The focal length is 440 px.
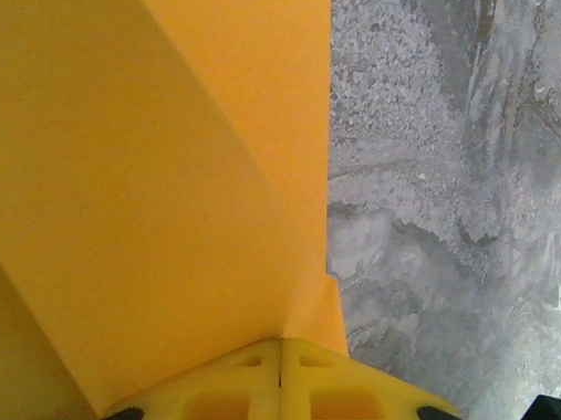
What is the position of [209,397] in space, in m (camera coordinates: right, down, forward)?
(-0.011, 0.030, 0.070)

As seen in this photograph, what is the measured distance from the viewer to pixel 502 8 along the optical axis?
0.465 ft

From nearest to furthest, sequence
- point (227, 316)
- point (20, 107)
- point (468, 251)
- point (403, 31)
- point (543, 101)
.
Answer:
point (20, 107) < point (227, 316) < point (403, 31) < point (468, 251) < point (543, 101)

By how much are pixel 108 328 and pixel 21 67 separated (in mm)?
38

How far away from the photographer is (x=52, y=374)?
61 millimetres

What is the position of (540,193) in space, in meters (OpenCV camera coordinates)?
(0.122, -0.008, 0.205)

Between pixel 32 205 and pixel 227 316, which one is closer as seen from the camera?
pixel 32 205

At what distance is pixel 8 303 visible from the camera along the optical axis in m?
0.055

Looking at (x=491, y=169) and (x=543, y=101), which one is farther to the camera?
(x=543, y=101)

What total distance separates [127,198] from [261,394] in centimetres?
3.6

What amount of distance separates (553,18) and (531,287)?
129 mm

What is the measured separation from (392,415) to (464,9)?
0.114 meters

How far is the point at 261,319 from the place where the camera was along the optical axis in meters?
0.084

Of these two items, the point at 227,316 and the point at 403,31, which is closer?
the point at 227,316

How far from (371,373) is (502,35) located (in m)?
0.127

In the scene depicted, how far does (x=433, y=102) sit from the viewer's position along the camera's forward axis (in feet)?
0.401

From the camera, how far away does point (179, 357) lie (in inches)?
2.89

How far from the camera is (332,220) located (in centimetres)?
10.1

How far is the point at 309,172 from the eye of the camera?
90 millimetres

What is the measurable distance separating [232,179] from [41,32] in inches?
1.38

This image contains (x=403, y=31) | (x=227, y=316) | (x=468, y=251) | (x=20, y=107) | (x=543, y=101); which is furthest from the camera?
(x=543, y=101)

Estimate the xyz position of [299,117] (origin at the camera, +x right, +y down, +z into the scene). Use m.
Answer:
(0.004, -0.018, 0.085)

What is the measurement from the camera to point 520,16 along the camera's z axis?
6.00 inches
